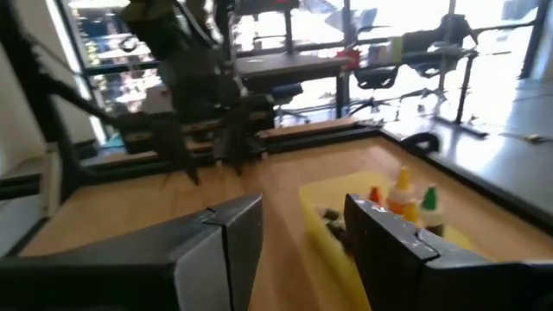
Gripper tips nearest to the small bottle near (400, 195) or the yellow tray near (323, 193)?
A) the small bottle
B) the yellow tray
A) the small bottle
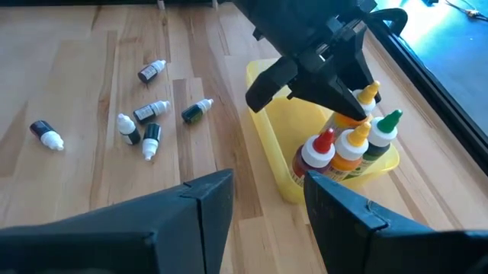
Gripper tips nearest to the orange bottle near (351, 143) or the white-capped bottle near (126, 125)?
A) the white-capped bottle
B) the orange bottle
B) the orange bottle
